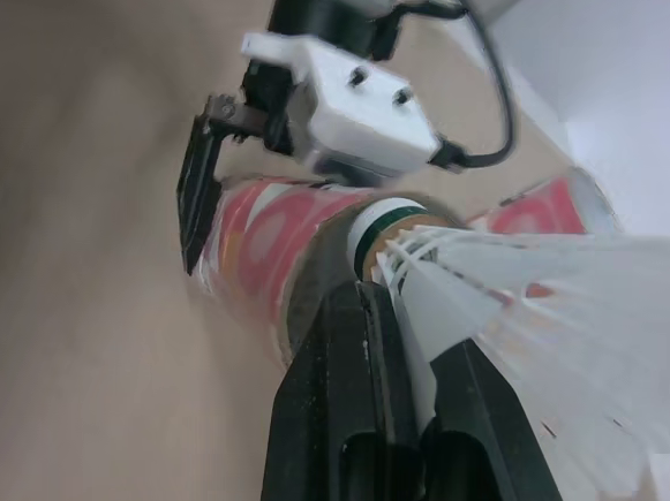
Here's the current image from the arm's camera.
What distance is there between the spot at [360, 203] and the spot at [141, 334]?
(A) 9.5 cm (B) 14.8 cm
B

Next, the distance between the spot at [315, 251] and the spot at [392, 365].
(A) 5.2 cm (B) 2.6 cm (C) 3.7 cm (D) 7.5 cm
A

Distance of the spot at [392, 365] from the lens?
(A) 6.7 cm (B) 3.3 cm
A

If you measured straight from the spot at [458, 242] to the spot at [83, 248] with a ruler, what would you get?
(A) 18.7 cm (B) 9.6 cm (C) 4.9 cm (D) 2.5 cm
A

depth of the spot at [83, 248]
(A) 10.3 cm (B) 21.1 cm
B

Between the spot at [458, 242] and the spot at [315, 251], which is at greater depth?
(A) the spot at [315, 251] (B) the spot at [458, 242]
A

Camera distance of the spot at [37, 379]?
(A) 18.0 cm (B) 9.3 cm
A

